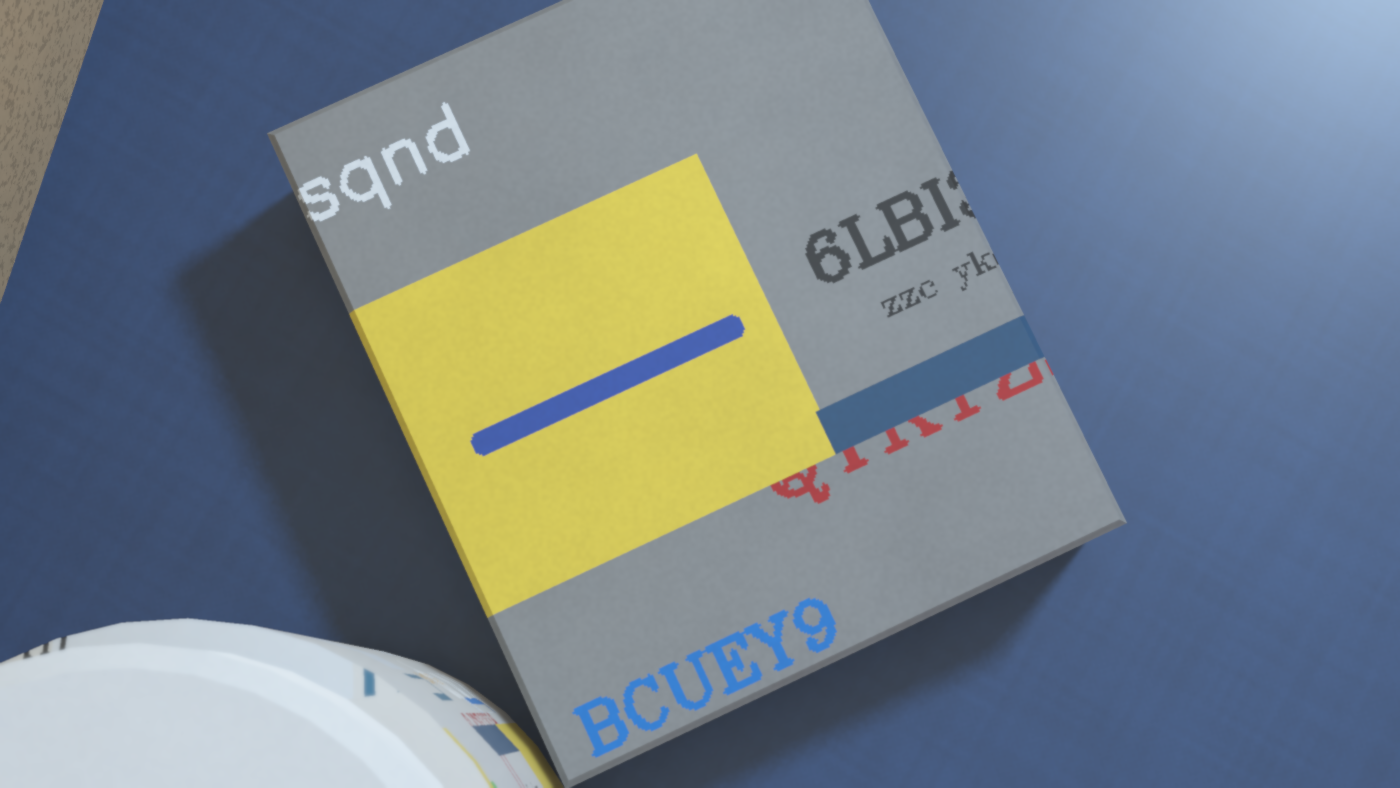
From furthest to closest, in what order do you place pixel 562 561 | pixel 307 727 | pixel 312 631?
pixel 312 631, pixel 562 561, pixel 307 727

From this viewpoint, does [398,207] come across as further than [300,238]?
No

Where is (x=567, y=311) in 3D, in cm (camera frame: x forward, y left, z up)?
(27.8, 1.6, 1.0)

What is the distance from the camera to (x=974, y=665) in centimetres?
30.0

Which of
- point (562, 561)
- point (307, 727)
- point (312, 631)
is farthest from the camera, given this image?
point (312, 631)

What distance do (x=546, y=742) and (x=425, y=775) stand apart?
0.266ft

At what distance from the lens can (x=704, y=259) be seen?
0.915 feet

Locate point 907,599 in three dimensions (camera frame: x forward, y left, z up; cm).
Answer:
(27.3, -2.5, -2.4)

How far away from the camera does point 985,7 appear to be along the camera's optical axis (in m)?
0.312

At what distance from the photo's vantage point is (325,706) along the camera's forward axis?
18.5cm

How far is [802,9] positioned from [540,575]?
0.076m

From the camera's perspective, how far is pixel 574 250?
279mm

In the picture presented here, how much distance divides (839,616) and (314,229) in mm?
79

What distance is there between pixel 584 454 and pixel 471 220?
32 millimetres

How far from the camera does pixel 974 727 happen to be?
29.9 centimetres

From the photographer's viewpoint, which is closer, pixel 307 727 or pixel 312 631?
pixel 307 727

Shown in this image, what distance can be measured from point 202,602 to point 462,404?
0.051 metres

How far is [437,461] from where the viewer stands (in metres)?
0.275

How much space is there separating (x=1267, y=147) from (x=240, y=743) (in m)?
0.180

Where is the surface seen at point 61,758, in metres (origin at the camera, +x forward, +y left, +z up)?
(0.183, 0.051, -0.029)

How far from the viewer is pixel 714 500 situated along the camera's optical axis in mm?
275

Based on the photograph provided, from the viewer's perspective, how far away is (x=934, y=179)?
0.920 ft

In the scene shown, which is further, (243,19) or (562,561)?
(243,19)
